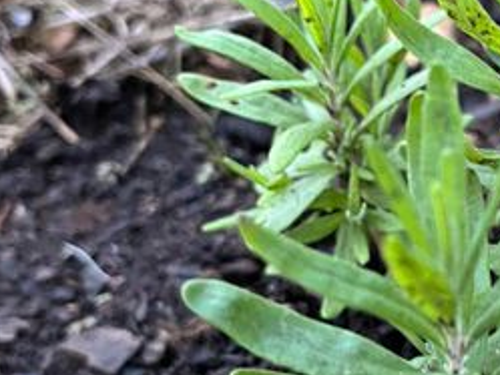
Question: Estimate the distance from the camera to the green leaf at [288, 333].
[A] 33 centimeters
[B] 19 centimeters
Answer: [A]

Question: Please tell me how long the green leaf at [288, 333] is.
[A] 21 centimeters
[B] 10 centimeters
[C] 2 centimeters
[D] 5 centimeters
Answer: [D]

